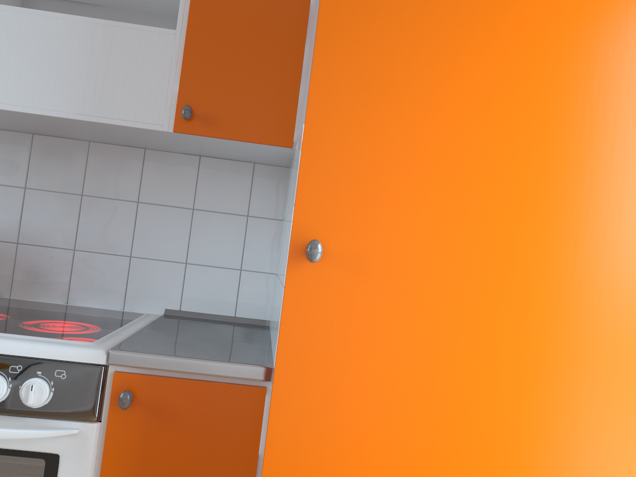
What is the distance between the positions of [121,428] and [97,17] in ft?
4.55

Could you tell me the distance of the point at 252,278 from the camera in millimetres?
1887

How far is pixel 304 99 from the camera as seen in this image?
1.50m

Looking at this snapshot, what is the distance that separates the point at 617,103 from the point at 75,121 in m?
1.33

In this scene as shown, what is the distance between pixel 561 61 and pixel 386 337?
1.91 ft

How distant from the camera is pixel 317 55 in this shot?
38.9 inches

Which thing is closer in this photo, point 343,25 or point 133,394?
point 343,25

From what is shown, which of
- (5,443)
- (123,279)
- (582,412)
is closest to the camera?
(582,412)

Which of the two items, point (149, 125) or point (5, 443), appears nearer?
point (5, 443)

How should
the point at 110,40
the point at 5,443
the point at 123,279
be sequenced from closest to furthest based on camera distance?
the point at 5,443, the point at 110,40, the point at 123,279

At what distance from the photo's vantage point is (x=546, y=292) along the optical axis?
3.17 feet

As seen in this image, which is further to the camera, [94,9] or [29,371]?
[94,9]

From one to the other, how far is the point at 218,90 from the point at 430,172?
783 mm

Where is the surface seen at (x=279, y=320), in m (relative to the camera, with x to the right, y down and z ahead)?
(-0.05, 0.20, 1.24)

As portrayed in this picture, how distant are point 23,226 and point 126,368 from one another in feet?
2.93

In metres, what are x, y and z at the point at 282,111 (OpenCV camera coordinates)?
(-0.05, -0.34, 1.55)

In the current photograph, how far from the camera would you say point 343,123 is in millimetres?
983

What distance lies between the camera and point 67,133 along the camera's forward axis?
1773 millimetres

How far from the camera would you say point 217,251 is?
1.88 m

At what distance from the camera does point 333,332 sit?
0.97m

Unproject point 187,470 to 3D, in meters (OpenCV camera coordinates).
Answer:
(-0.25, 0.52, 1.20)

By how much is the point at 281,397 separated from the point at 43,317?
856 mm

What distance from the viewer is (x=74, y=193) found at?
1.85 metres
